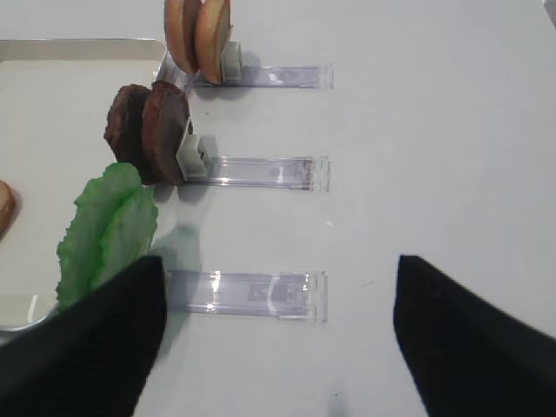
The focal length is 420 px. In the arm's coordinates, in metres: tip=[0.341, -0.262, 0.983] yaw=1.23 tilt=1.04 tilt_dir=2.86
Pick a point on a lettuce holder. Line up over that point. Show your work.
Lettuce holder: at (247, 293)
Going straight down, the gripper lands: below the image
Gap right in the image ~ -0.042 m
Gap up in the image ~ 0.092 m
Image right, in the arm's axes = (cos(yaw), sin(yaw)) = (cos(1.23), sin(1.23)) = (0.334, 0.942)
Image up, in the arm's axes = (-sin(yaw), cos(yaw)) = (-0.942, 0.334)
Move = gap right * image right + gap up * image up = -0.042 * (0.334, 0.942) + 0.092 * (-0.942, 0.334) = (-0.101, -0.009) m
New position = tip + move = (0.341, -0.262) + (-0.101, -0.009) = (0.240, -0.271) m
Distance to move = sqrt((-0.101)**2 + (-0.009)**2) = 0.101 m
Already lined up (within 0.02 m)? 0.101 >= 0.02, so no
